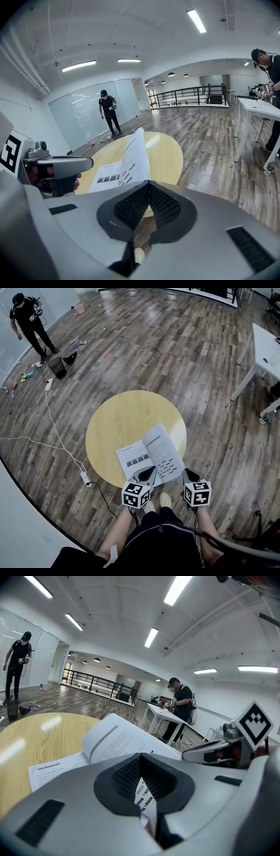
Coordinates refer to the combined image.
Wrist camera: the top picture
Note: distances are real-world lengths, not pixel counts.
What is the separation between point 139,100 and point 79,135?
4.339m

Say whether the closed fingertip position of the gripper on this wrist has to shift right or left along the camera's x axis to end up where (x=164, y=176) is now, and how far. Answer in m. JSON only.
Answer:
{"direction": "right", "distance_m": 0.078}

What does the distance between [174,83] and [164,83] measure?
0.730 metres

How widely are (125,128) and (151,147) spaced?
10.436 feet

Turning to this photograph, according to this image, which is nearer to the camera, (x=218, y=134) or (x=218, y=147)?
(x=218, y=147)

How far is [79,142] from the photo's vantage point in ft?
11.448

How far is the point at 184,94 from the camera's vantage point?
3.936 meters

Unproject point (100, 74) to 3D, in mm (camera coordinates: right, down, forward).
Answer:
(-2014, -3185, 3335)

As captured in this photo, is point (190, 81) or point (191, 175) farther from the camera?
point (190, 81)

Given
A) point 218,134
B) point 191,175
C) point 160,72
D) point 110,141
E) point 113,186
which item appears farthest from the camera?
point 160,72

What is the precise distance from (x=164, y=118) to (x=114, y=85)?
126.52 inches

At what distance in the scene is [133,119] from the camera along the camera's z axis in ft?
14.992

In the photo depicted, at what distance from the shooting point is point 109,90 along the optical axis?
12.705 feet

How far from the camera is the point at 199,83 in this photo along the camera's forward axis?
11.307 feet

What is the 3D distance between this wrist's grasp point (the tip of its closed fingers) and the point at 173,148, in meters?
0.309

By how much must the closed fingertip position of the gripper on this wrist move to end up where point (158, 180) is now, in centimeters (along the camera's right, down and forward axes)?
(5.5, 8.1, 15.2)

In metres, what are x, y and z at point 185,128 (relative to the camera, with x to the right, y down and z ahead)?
(1.163, -0.298, 1.948)

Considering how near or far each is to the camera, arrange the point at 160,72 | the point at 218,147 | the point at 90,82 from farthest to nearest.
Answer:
1. the point at 160,72
2. the point at 90,82
3. the point at 218,147

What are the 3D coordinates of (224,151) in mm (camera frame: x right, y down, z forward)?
(1336, 175, 935)

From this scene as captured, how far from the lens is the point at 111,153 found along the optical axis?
522 mm

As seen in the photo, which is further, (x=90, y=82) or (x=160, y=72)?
(x=160, y=72)

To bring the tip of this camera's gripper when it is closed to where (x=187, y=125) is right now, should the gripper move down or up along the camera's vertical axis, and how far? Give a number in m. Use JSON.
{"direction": "up", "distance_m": 0.466}

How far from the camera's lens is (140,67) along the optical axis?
449.9 cm

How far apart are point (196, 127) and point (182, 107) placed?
2808 millimetres

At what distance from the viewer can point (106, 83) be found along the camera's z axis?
145.51 inches

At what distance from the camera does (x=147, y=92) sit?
17.198 ft

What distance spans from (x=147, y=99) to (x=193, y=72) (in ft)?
10.922
